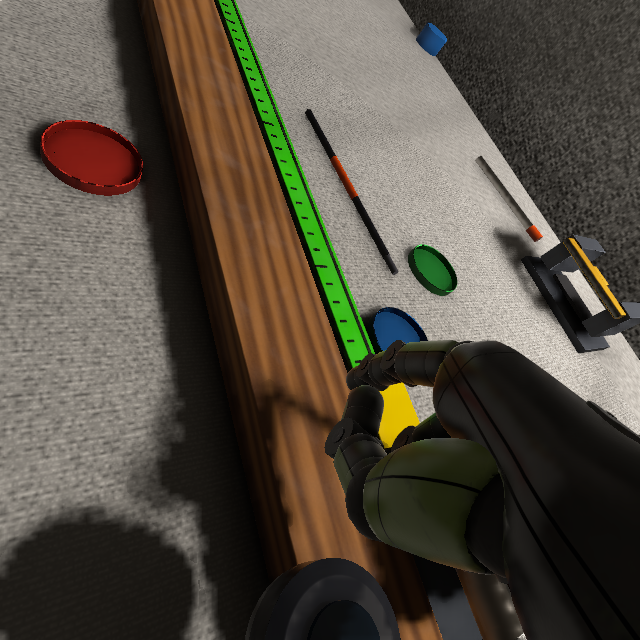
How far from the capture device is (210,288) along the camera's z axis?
1.533 feet

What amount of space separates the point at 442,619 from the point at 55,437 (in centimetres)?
40.0

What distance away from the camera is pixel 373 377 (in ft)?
0.642

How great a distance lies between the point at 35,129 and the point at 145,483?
0.428m

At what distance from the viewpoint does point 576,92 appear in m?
1.472

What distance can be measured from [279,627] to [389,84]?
1284mm

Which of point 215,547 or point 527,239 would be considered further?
point 527,239

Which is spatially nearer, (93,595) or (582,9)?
(93,595)

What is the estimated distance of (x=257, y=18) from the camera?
3.101 ft

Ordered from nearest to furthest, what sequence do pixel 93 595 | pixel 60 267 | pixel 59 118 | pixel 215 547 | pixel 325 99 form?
pixel 93 595, pixel 215 547, pixel 60 267, pixel 59 118, pixel 325 99

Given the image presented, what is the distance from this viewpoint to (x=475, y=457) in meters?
0.092

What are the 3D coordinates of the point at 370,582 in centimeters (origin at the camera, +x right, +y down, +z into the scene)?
(3.5, 18.0, 28.1)

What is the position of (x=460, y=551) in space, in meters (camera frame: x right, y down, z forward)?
(0.030, 0.050, 0.088)

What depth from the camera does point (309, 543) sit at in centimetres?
34.2

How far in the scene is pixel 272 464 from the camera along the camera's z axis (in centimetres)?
36.0

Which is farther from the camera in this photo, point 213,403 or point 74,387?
point 213,403

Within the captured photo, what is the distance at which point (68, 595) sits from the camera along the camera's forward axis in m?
0.296

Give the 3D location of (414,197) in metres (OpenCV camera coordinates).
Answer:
(0.206, -0.267, 0.895)

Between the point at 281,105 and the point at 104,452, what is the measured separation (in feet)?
2.315

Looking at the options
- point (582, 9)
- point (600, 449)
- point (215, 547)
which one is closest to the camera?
point (600, 449)

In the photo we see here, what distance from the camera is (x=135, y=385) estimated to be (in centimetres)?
39.3

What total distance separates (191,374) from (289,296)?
13.7 centimetres

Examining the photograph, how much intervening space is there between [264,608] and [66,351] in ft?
0.910
